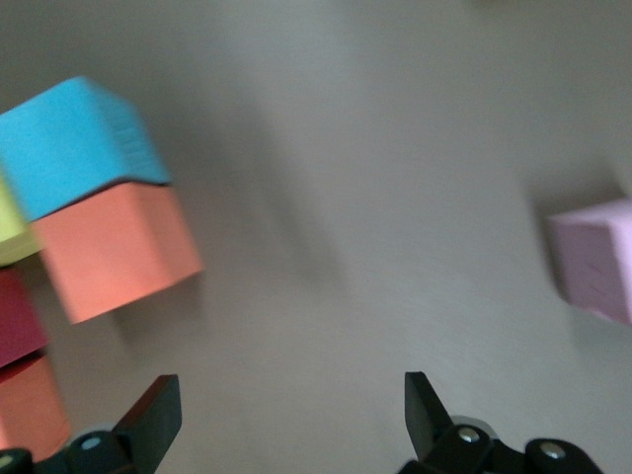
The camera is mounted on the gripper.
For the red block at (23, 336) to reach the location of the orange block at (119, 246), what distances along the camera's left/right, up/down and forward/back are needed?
right 9.4 centimeters, then up 6.4 centimeters, then back 4.9 centimeters

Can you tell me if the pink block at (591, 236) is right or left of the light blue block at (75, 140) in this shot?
right

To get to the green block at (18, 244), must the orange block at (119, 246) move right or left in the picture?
left

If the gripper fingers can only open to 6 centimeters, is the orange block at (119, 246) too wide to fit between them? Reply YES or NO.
YES

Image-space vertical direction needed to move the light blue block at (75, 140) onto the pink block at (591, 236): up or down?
down

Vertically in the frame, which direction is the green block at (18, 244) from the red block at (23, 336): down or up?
up

